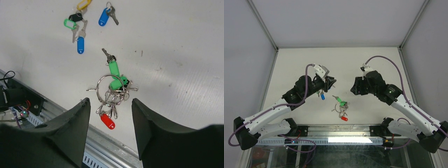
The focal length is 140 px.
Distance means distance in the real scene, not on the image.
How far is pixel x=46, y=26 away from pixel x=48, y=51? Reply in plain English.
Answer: They're about 0.083 metres apart.
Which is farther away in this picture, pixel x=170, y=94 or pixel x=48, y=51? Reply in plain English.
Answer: Pixel x=48, y=51 is deeper.
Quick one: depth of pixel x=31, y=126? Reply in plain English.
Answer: Somewhere near 0.515 metres.
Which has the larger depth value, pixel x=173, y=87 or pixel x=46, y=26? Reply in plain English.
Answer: Probably pixel x=46, y=26.
